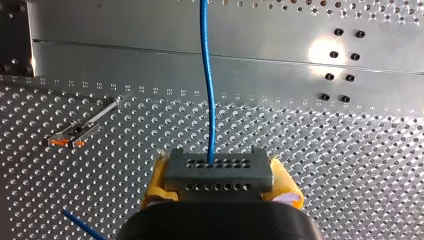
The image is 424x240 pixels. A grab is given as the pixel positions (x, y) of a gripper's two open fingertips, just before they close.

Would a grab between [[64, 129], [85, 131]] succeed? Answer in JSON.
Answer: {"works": false, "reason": "too_narrow"}

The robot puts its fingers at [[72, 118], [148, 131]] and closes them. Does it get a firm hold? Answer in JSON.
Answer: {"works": false, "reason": "slips"}

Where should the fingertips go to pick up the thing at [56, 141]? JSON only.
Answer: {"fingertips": [[75, 153], [76, 110]]}

